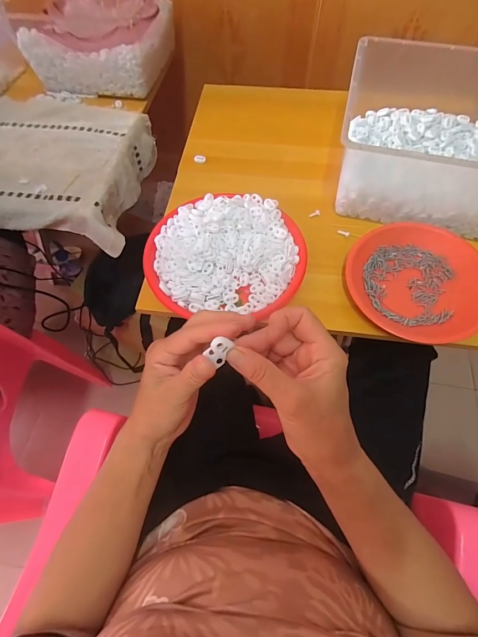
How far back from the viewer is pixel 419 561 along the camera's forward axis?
0.861ft

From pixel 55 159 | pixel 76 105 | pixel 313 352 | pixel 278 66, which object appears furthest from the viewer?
pixel 278 66

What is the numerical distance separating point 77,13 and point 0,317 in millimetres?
665

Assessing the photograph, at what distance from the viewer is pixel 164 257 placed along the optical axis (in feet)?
1.551

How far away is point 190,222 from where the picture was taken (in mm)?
481

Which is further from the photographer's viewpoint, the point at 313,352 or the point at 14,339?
the point at 14,339

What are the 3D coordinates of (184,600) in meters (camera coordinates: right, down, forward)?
(-0.045, 0.231, 0.266)

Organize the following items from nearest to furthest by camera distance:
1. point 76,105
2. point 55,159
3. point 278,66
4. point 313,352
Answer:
point 313,352 < point 55,159 < point 76,105 < point 278,66

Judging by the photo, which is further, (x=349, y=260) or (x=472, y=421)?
(x=472, y=421)

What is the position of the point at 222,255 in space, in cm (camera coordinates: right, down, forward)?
(-2.4, -9.6, 48.0)

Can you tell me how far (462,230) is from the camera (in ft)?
1.621

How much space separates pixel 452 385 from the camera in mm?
909

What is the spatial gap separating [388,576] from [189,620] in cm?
16.4

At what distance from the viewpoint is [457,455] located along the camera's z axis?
0.821m

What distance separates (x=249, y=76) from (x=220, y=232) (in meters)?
0.629

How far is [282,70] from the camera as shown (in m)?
0.815

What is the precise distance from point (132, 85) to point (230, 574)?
0.812 m

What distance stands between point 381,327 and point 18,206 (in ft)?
2.052

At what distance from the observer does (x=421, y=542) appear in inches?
10.47

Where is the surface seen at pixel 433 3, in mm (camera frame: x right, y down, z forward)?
(413, -669, 662)

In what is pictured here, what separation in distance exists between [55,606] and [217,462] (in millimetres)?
216

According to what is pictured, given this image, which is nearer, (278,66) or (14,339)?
(14,339)

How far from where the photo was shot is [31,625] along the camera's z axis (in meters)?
0.273
